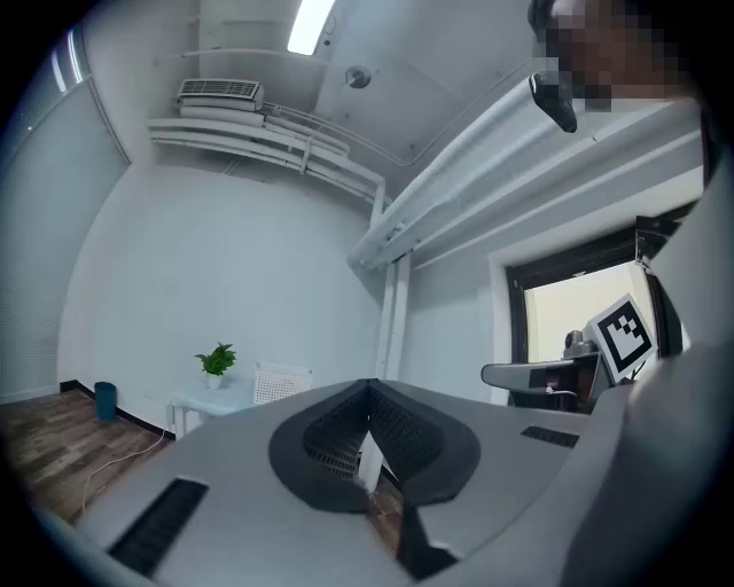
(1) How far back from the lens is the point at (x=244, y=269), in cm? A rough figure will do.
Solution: 132
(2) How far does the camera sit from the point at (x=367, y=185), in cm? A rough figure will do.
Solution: 169
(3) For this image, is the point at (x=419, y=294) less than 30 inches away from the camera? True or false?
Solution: False
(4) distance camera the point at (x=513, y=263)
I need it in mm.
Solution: 946
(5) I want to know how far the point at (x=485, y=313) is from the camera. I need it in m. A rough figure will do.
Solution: 0.89
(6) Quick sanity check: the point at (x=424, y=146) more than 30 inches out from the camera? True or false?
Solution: True
